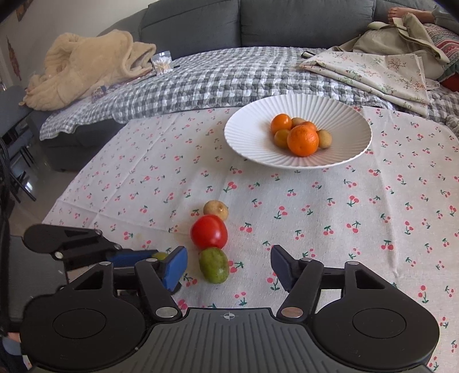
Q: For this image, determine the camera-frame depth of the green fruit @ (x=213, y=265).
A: 18.3 cm
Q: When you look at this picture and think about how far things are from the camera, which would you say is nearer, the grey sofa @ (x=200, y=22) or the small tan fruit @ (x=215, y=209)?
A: the small tan fruit
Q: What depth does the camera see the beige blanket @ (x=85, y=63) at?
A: 80.6 cm
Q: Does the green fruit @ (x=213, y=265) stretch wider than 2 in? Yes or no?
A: no
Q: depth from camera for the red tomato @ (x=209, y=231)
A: 20.3 cm
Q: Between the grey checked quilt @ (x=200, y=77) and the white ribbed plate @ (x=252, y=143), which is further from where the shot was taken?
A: the grey checked quilt
